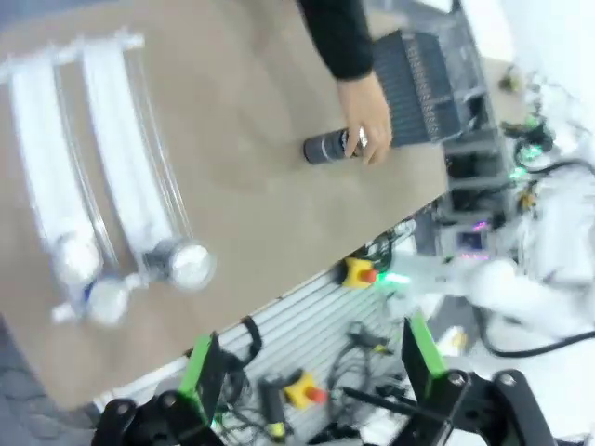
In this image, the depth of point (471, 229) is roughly 2.613 m.
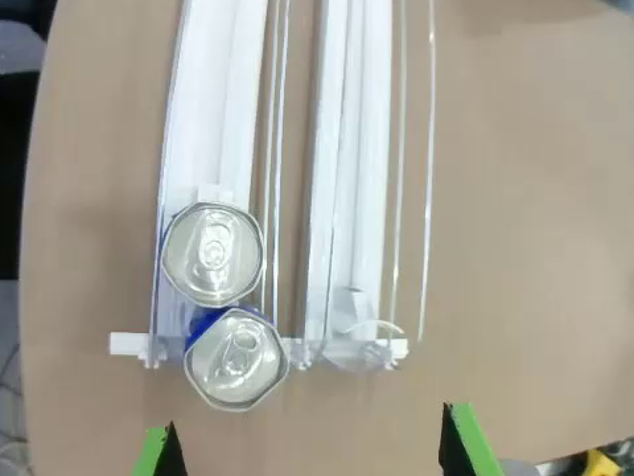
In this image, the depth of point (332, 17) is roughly 0.396 m.
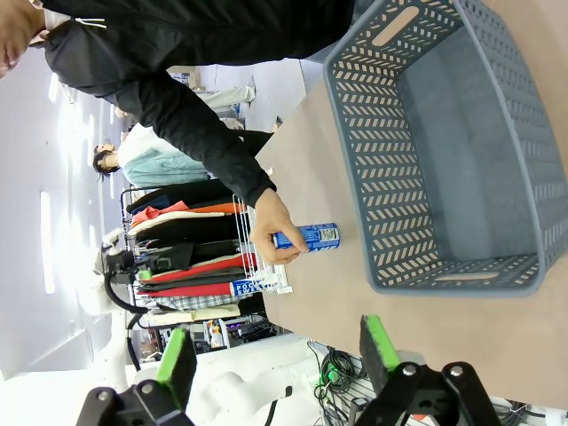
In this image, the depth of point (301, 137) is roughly 0.845 m.
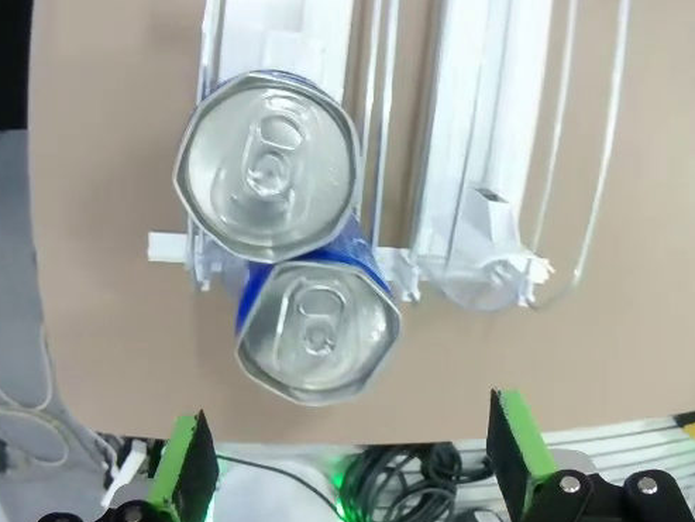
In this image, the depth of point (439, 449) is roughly 0.529 m.
